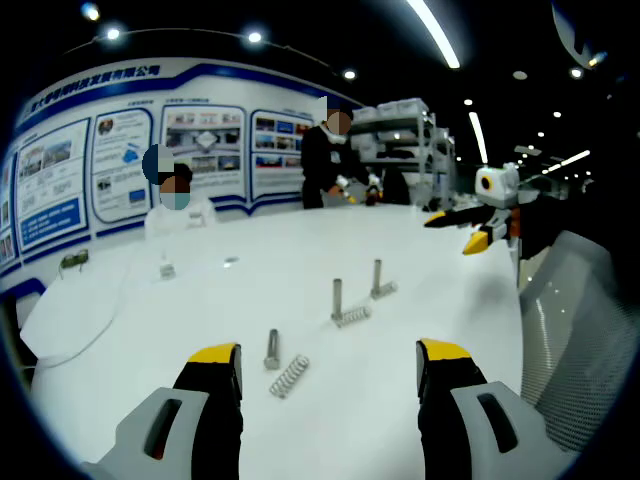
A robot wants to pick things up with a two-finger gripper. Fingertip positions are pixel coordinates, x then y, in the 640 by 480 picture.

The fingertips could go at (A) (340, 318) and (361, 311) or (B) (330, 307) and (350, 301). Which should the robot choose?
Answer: B

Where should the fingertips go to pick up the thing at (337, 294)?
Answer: [[327, 307], [350, 298]]

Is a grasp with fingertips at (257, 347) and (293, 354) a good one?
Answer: Yes

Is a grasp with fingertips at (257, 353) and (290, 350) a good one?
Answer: Yes

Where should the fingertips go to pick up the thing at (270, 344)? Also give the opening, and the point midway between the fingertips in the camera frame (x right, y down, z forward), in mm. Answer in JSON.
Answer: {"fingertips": [[261, 351], [288, 356]], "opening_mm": 32, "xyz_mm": [-54, 117, 204]}

